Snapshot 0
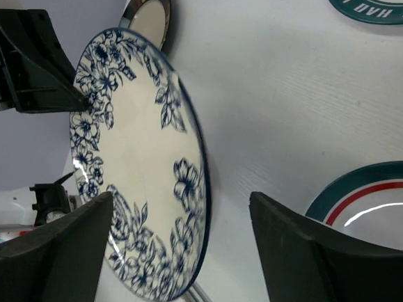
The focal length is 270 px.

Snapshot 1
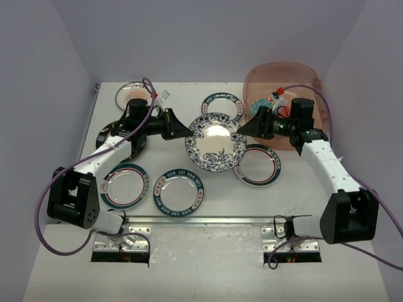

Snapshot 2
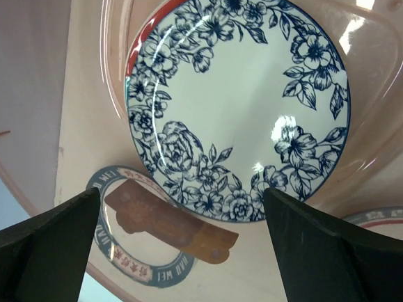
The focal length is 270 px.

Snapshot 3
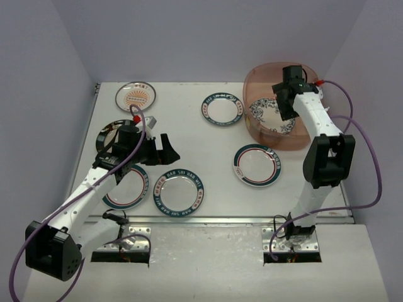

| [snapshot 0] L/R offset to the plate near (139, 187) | left 0.034 meters |
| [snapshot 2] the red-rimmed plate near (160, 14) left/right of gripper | left |
